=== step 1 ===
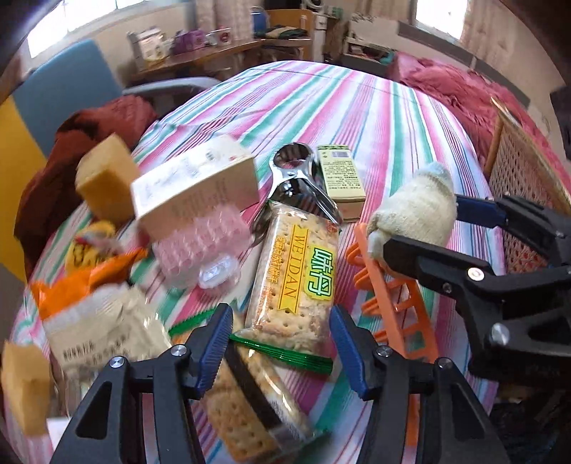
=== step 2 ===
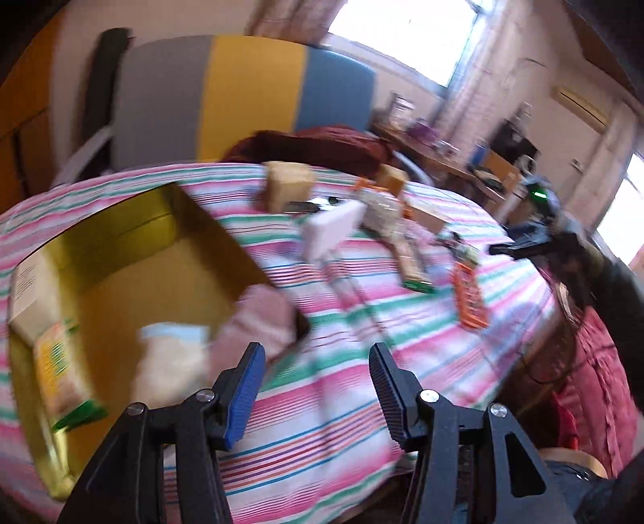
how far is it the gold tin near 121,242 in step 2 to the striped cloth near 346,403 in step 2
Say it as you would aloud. thirty-three centimetres
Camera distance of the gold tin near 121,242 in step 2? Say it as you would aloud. twenty-five centimetres
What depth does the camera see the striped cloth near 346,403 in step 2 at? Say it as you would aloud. twenty-one centimetres
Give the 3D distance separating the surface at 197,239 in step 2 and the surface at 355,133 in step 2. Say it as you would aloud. seventy-one centimetres
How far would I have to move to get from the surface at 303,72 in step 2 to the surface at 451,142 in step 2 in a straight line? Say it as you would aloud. one hundred eighteen centimetres
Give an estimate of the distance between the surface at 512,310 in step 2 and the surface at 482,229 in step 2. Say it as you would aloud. thirty-five centimetres
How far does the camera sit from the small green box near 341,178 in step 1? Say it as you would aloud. seventeen centimetres
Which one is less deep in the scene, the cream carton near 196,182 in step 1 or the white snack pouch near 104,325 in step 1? the white snack pouch
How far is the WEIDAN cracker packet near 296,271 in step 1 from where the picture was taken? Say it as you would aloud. thirteen centimetres
